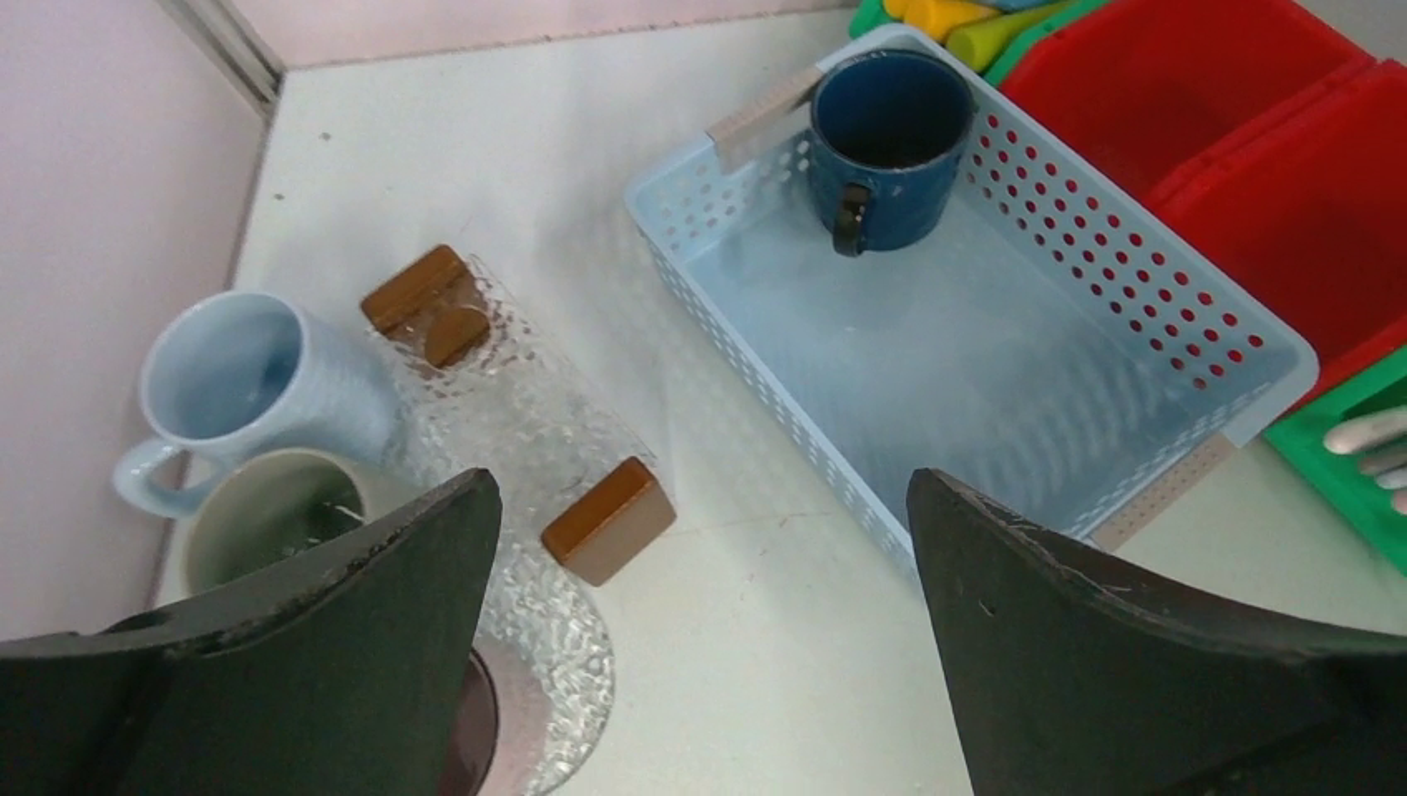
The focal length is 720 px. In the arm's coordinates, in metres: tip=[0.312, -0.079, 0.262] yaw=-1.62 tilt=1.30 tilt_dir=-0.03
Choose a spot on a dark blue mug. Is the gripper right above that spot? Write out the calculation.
Dark blue mug: pixel (891, 103)
Going straight down, the gripper lands at: (749, 633)
Gap right in the picture ≈ 0.098 m
Gap up in the picture ≈ 0.299 m
Picture right, in the arm's axes = (cos(yaw), sin(yaw)) = (cos(-1.62), sin(-1.62)) = (-0.049, -0.999)
Picture up, in the arm's axes = (-sin(yaw), cos(yaw)) = (0.999, -0.049)
Move = gap right * picture right + gap up * picture up = 0.098 * (-0.049, -0.999) + 0.299 * (0.999, -0.049) = (0.294, -0.113) m
Goal = tip + move = (0.312, -0.079) + (0.294, -0.113) = (0.606, -0.192) m
Distance to move = sqrt(0.294^2 + (-0.113)^2) = 0.315 m
Lined up (within 0.02 m)? 0.315 >= 0.02, so no
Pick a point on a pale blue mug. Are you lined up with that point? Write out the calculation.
Pale blue mug: pixel (256, 385)
Going straight down, the gripper lands at: (749, 633)
Gap right in the picture ≈ -0.299 m
Gap up in the picture ≈ 0.146 m
Picture right, in the arm's axes = (cos(yaw), sin(yaw)) = (cos(-1.62), sin(-1.62)) = (-0.049, -0.999)
Picture up, in the arm's axes = (-sin(yaw), cos(yaw)) = (0.999, -0.049)
Move = gap right * picture right + gap up * picture up = -0.299 * (-0.049, -0.999) + 0.146 * (0.999, -0.049) = (0.161, 0.292) m
Goal = tip + move = (0.312, -0.079) + (0.161, 0.292) = (0.473, 0.213) m
Distance to move = sqrt(0.161^2 + 0.292^2) = 0.333 m
Lined up (within 0.02 m)? 0.333 >= 0.02, so no
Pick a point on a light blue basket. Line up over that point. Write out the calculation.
Light blue basket: pixel (1037, 355)
Going straight down, the gripper lands at: (749, 633)
Gap right in the picture ≈ 0.176 m
Gap up in the picture ≈ 0.154 m
Picture right, in the arm's axes = (cos(yaw), sin(yaw)) = (cos(-1.62), sin(-1.62)) = (-0.049, -0.999)
Picture up, in the arm's axes = (-sin(yaw), cos(yaw)) = (0.999, -0.049)
Move = gap right * picture right + gap up * picture up = 0.176 * (-0.049, -0.999) + 0.154 * (0.999, -0.049) = (0.145, -0.183) m
Goal = tip + move = (0.312, -0.079) + (0.145, -0.183) = (0.457, -0.262) m
Distance to move = sqrt(0.145^2 + (-0.183)^2) = 0.233 m
Already lined up (within 0.02 m)? 0.233 >= 0.02, so no
